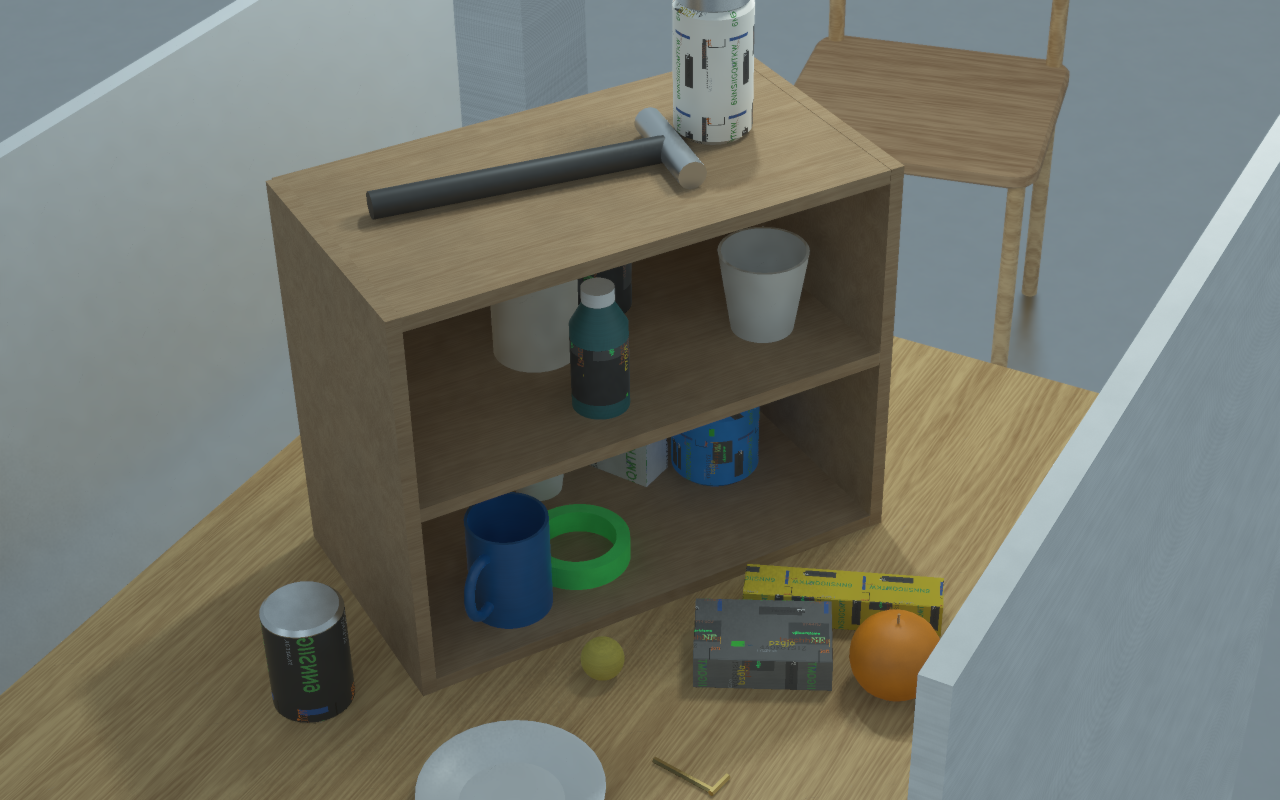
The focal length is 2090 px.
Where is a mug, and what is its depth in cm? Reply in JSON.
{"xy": [507, 568], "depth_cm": 189.8}
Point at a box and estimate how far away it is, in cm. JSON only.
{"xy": [848, 592], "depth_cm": 194.1}
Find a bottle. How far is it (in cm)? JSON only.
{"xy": [599, 353], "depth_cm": 183.5}
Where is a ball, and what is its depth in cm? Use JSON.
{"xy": [602, 658], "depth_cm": 187.7}
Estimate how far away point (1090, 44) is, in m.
4.66
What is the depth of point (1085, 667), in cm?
142.3
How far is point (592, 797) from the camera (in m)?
1.76
